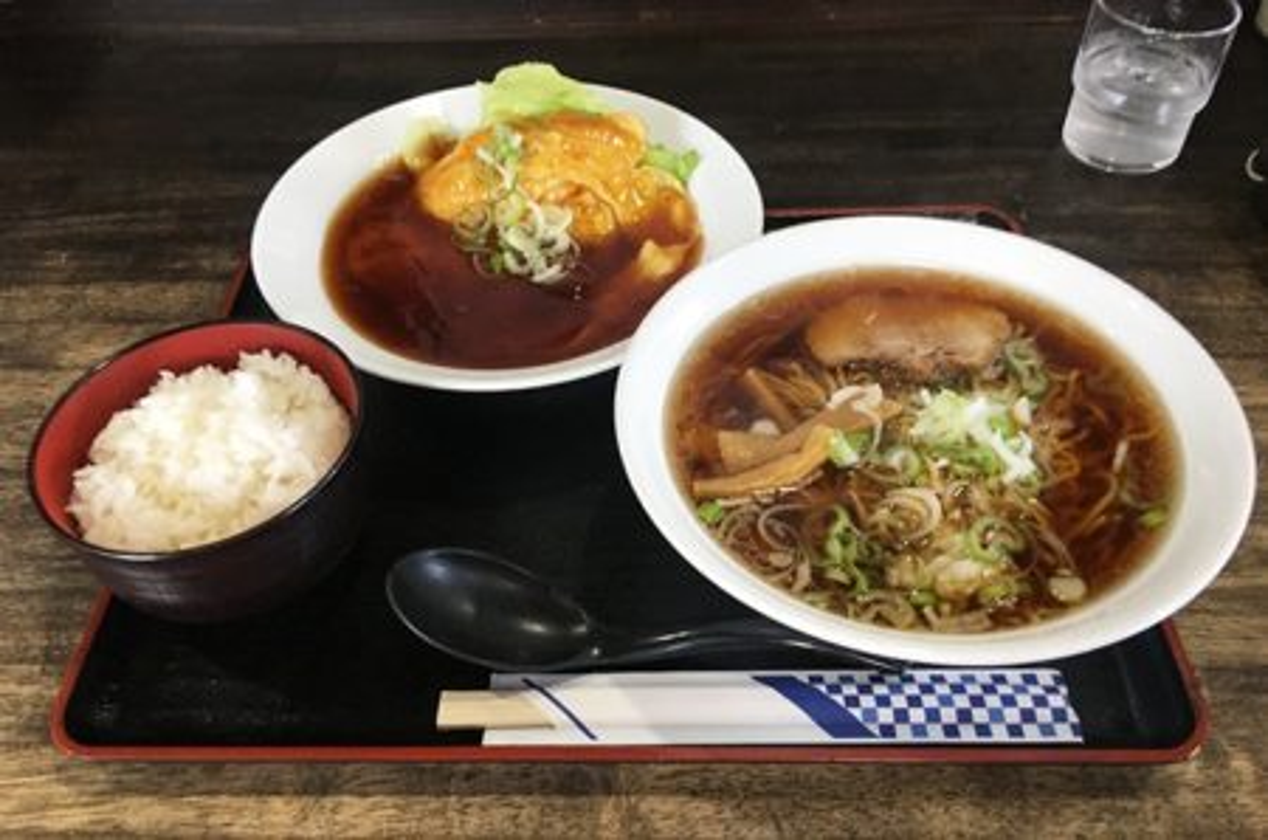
How much is the distance from the black plastic spoon at pixel x=550, y=621 to the black serving tray at pixel x=542, y=528? I need it in centimeters. Don't use digits.
Answer: Five centimetres
How far is the wooden chopstick at pixel x=488, y=711 to point x=364, y=573? I need it in centimeters. Don't use digits.
Answer: Eight centimetres
Work out how far the wooden chopstick at pixel x=488, y=711 is from the camera's viewpoint. I need it in centimeters. Don't use digits.
Answer: Fifty-two centimetres
how far is point x=232, y=652 from point x=407, y=491 in real life
I need it in centimeters. Don't use digits.
Answer: Nine centimetres
